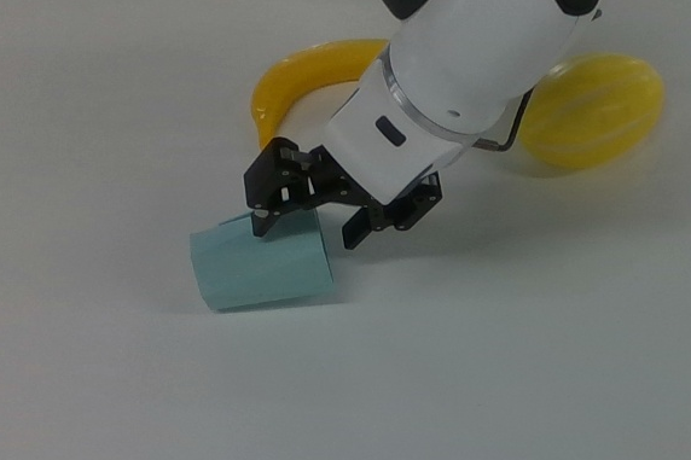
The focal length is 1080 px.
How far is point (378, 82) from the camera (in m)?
0.690
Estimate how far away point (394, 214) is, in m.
0.866
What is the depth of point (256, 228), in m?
0.845
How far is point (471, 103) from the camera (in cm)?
67.5
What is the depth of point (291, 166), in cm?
76.7
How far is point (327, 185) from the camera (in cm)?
79.4
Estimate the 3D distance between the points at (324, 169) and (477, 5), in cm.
20.2
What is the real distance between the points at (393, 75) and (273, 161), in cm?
13.0
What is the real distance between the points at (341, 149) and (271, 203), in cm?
15.3
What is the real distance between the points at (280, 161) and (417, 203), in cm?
12.3
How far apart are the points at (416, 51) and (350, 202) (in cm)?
18.1
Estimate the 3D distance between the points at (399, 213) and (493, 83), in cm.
23.2
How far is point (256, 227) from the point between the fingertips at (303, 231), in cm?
4.6
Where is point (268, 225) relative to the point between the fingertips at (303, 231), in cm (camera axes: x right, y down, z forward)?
-2.2, -0.1, -4.2
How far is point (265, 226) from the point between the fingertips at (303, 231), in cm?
4.7
